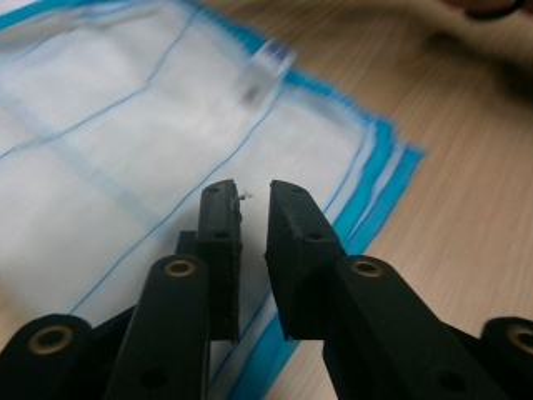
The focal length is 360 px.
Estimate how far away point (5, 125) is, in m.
0.145
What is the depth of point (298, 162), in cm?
16.1
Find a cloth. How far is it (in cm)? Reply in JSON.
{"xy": [62, 112], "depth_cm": 15.2}
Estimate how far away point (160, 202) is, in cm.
14.1
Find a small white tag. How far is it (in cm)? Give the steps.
Location: (268, 65)
Edges: (248, 65), (278, 83)
Apparent size = sqrt((278 - 248)**2 + (83 - 65)**2) = 35 px
Actual size ~ 1.7 cm
Distance from the camera = focal length * actual size / apparent size = 360 * 1.7 / 35 = 17.5 cm
